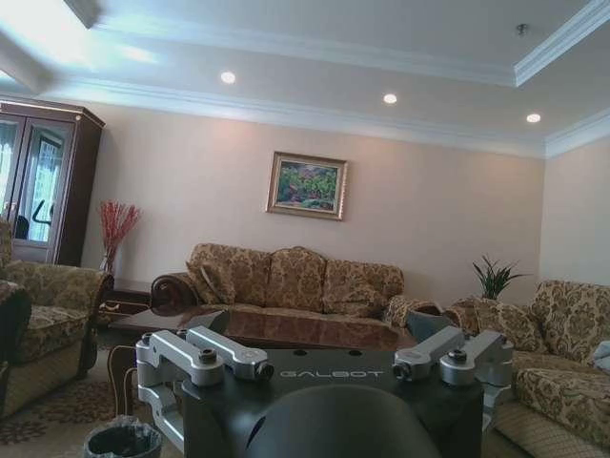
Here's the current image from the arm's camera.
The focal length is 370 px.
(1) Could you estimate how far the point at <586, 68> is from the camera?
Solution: 2.71 m
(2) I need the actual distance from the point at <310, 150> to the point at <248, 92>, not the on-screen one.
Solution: 0.85 m
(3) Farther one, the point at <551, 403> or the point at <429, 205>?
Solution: The point at <429, 205>
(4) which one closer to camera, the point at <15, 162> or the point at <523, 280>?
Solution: The point at <15, 162>
